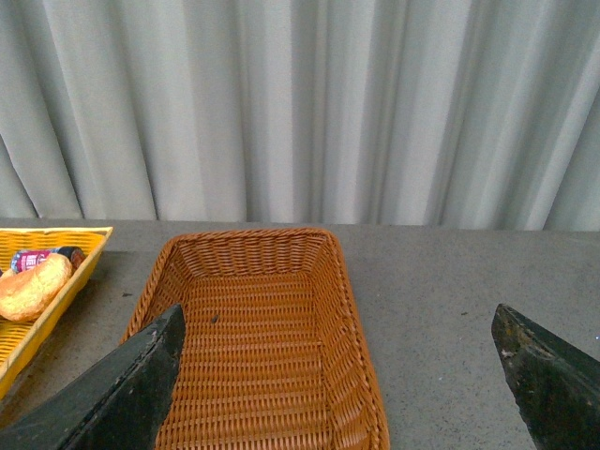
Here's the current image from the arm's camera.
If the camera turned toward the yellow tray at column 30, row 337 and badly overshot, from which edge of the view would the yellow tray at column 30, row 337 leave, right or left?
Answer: Right
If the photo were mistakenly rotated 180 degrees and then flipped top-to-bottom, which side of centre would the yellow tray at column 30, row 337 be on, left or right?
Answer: Right
